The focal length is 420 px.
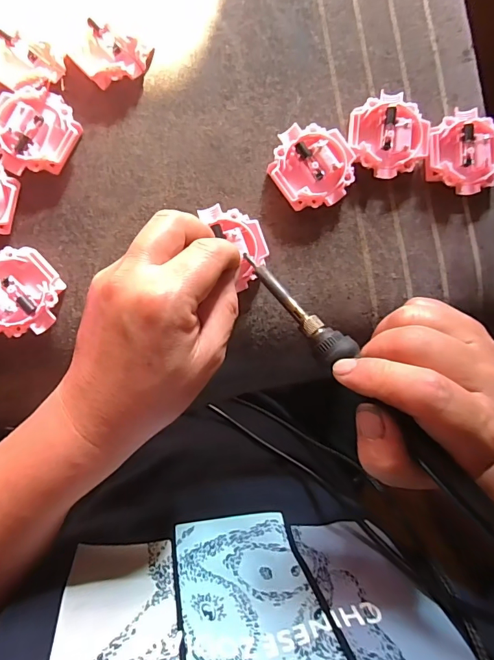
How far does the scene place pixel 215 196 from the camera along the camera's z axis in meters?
0.268

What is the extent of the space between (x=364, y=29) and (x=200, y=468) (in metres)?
0.350

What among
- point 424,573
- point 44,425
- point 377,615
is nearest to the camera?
point 44,425

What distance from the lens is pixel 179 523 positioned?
12.35 inches

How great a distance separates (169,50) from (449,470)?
29.6 cm

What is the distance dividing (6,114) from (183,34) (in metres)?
0.127

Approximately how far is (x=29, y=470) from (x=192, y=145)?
21.5 centimetres

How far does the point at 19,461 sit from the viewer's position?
0.221m

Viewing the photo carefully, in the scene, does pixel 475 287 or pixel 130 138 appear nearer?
pixel 130 138

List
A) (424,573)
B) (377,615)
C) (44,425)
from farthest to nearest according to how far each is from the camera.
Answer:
1. (424,573)
2. (377,615)
3. (44,425)

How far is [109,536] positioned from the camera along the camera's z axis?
0.296 m

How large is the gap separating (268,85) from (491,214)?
0.579 ft

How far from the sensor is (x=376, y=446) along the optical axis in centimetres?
20.8

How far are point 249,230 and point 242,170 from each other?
0.045 meters

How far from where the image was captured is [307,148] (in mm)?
259

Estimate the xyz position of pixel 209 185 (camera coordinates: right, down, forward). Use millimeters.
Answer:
(-25, -97, 268)

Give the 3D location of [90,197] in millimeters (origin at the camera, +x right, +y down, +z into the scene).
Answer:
(-103, -88, 258)

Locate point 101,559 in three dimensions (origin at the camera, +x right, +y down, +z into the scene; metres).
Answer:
(-0.095, 0.145, 0.278)

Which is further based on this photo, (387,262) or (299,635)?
(387,262)

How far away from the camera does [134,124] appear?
0.849 ft

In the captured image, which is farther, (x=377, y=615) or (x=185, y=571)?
(x=185, y=571)

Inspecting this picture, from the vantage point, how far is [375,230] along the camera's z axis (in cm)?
28.1

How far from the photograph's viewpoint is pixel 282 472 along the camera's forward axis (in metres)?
0.353
